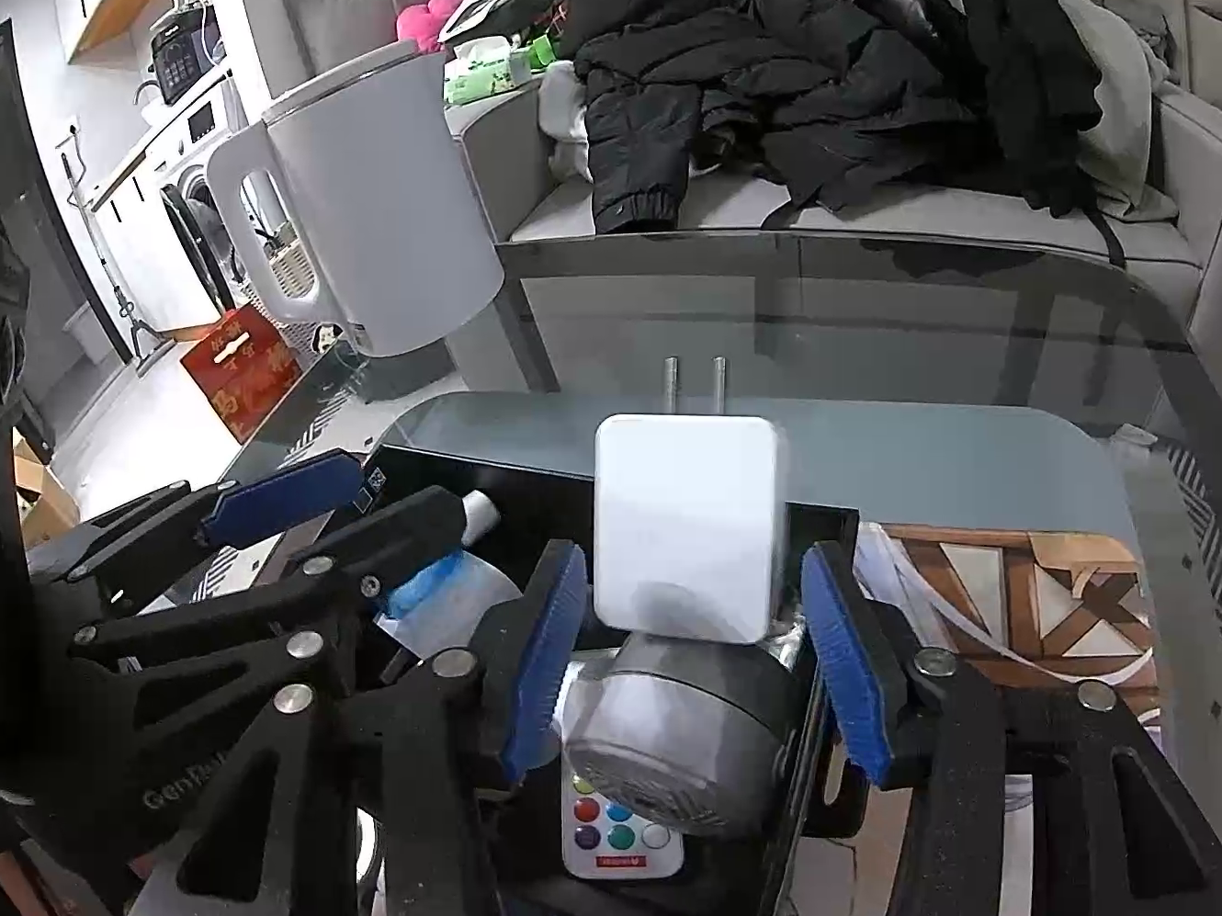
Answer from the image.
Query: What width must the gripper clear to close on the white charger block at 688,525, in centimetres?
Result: approximately 4.7 cm
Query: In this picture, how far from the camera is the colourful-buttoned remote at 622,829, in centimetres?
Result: approximately 14.1 cm
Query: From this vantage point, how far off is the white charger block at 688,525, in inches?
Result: approximately 5.0 in
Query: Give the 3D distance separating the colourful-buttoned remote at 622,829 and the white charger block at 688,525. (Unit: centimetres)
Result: approximately 10.6 cm
